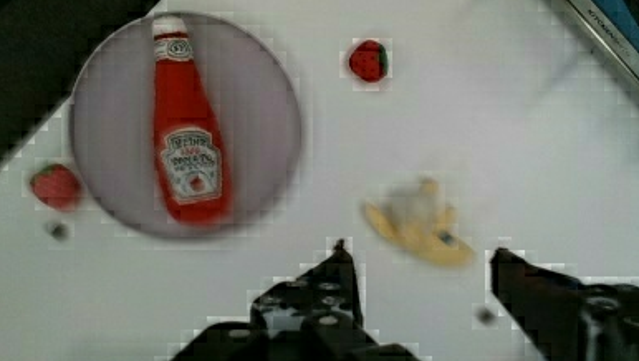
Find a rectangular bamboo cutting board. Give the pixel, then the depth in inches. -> not visible
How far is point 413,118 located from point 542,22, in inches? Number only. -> 7.3
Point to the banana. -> 419,226
